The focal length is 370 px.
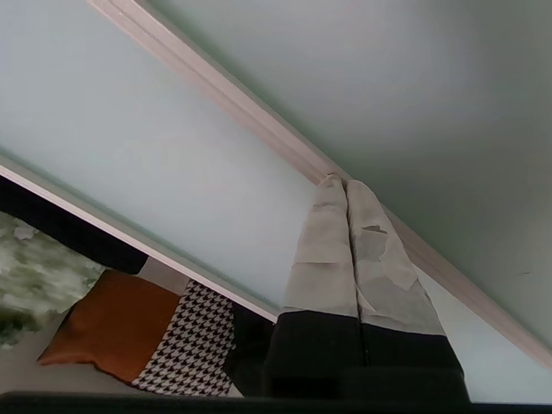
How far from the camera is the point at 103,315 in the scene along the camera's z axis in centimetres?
80.6

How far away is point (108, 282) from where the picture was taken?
0.846 metres

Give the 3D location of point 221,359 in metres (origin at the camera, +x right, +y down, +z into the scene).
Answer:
(-0.123, 0.351, 0.860)

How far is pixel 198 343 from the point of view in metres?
0.849

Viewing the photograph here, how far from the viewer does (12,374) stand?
28.50 inches

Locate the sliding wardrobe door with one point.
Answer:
[444, 114]

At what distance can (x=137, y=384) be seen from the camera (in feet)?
2.508

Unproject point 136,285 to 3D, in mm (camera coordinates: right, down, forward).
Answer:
(-311, 176, 859)

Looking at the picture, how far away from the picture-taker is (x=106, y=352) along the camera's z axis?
0.764 metres

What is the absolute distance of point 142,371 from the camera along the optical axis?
773 mm

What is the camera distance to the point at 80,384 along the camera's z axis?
2.498 ft
